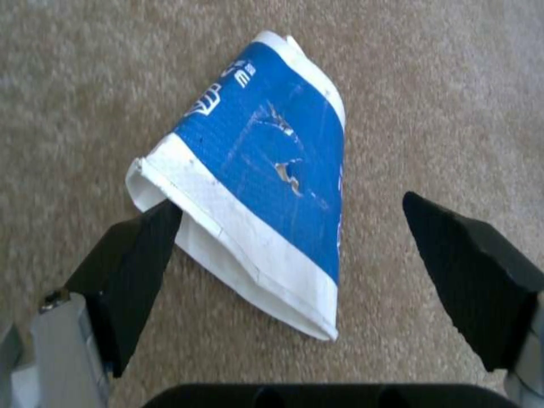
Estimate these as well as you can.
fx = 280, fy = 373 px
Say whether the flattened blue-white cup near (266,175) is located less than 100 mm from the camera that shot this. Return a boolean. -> False
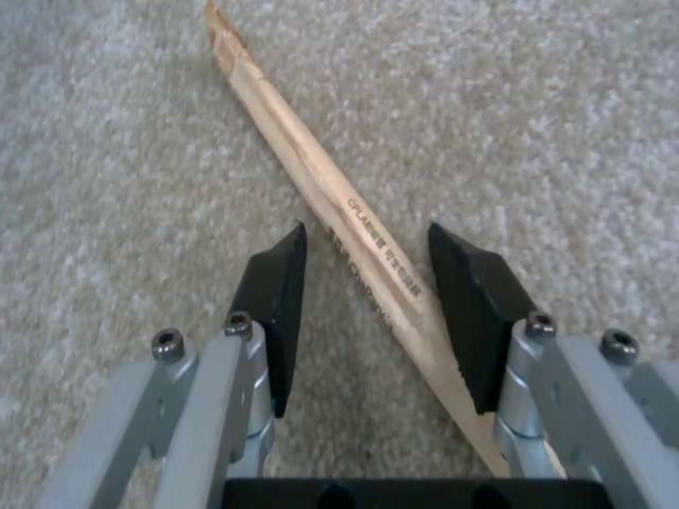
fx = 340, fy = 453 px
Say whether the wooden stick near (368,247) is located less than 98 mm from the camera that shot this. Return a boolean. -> False
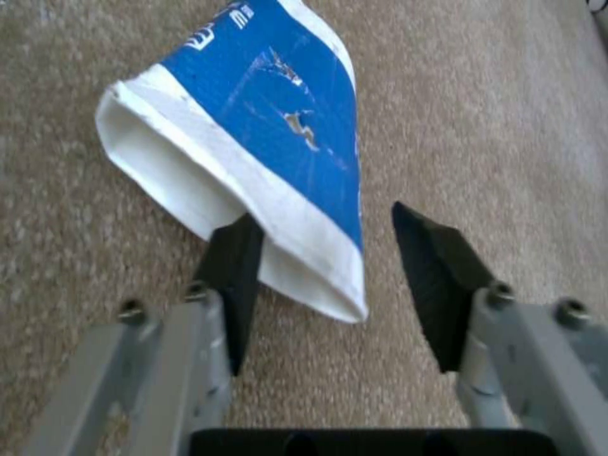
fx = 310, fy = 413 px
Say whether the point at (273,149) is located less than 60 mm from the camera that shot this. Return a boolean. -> False
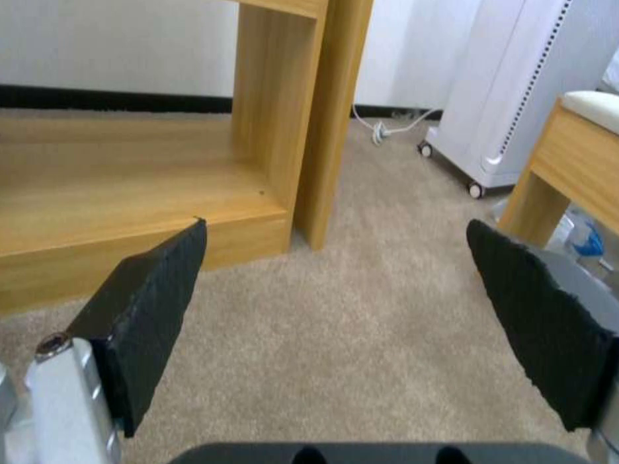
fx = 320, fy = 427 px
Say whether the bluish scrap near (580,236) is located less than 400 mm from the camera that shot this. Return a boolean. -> False
